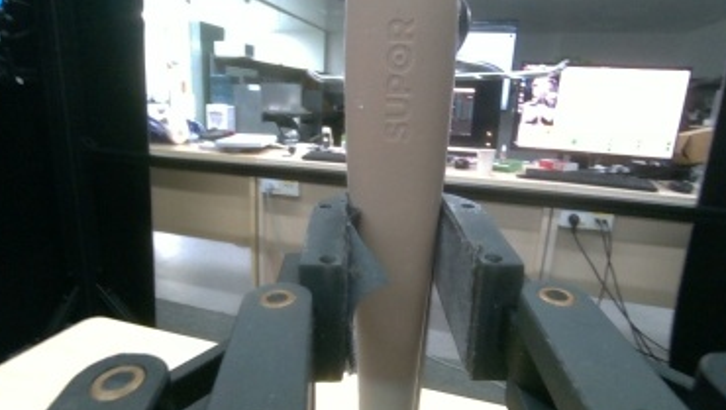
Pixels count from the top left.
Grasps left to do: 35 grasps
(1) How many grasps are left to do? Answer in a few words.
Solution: 35 grasps
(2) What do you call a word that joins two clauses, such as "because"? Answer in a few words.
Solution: A conjunction
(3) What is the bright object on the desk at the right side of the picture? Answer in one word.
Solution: Monitor
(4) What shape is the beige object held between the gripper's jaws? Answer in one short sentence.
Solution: It is long and straight, like a bar.
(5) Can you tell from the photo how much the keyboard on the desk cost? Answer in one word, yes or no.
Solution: No
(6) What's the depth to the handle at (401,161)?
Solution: Depth: 9 cm.
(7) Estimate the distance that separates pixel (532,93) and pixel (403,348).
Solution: My estimate is 179 cm.
